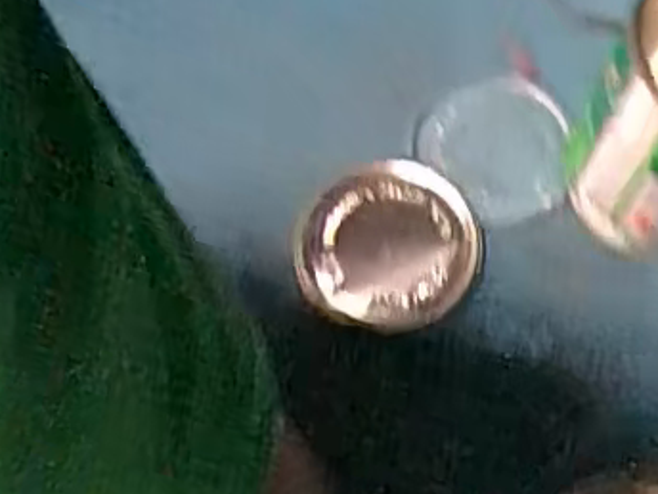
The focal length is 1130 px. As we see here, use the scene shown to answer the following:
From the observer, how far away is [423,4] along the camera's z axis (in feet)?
3.796

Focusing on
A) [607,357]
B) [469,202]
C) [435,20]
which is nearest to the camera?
[607,357]

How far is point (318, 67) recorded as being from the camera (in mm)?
1195

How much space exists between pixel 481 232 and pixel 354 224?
0.110 m

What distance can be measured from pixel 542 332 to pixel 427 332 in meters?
0.097

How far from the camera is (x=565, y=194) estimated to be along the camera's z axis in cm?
98.0

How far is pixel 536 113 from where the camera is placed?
3.326 ft

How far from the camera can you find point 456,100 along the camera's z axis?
1060 millimetres

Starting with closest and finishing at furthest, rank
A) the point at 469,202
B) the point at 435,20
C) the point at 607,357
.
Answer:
the point at 607,357
the point at 469,202
the point at 435,20

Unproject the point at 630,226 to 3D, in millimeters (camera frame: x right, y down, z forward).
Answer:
(247, -16, 914)

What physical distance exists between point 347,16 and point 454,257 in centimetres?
34.9

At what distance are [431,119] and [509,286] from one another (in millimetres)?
205

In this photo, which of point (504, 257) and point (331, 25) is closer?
point (504, 257)

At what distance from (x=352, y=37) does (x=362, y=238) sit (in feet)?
0.960

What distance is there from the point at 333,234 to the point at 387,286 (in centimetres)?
6.4

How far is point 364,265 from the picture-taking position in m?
0.980

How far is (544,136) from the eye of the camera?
39.47 inches

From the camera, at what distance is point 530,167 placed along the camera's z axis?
0.999m

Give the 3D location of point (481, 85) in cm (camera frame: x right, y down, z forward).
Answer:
(14.1, -15.0, 104.1)

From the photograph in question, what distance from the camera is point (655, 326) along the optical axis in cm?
89.6

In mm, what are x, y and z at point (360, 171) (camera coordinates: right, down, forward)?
(28, -68, 1012)

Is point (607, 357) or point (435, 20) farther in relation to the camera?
point (435, 20)

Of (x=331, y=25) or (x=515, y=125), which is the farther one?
(x=331, y=25)
